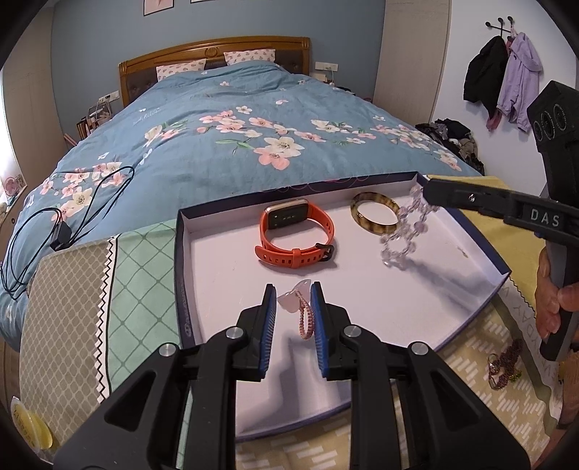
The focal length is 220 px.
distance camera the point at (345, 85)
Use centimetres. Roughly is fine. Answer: 201 cm
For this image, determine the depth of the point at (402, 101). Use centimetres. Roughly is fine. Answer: 177 cm
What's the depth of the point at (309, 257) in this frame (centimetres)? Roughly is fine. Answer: 18 cm
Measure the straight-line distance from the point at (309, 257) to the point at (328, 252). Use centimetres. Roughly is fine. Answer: 2 cm
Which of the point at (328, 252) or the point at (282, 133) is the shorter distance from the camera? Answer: the point at (328, 252)
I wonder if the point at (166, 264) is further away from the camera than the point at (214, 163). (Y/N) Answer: N
